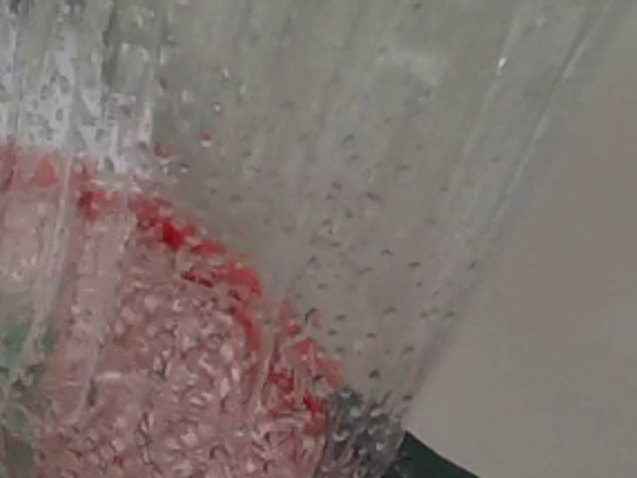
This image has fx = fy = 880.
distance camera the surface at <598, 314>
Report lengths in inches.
21.4 inches
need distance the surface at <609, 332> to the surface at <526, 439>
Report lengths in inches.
3.9 inches
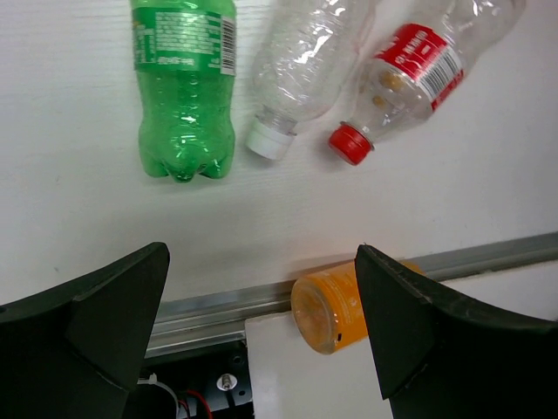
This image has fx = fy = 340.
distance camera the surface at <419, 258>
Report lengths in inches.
13.3 inches
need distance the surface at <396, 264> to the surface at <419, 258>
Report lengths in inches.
9.7 inches
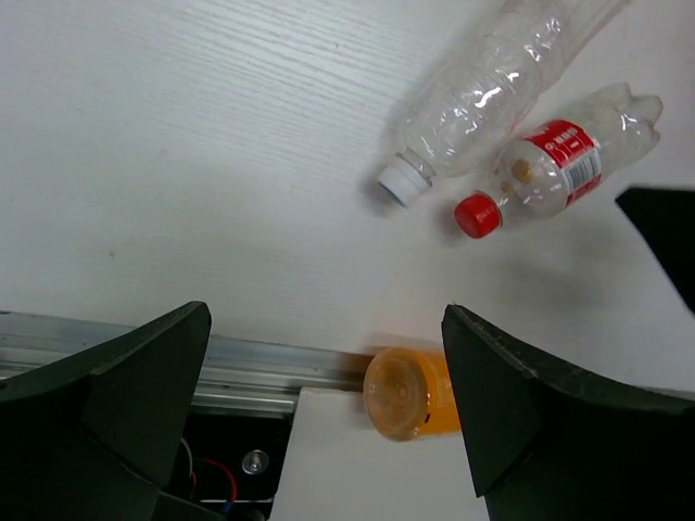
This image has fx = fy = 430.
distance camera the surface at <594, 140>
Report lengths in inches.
11.2 inches
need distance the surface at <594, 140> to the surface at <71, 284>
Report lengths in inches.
14.0 inches
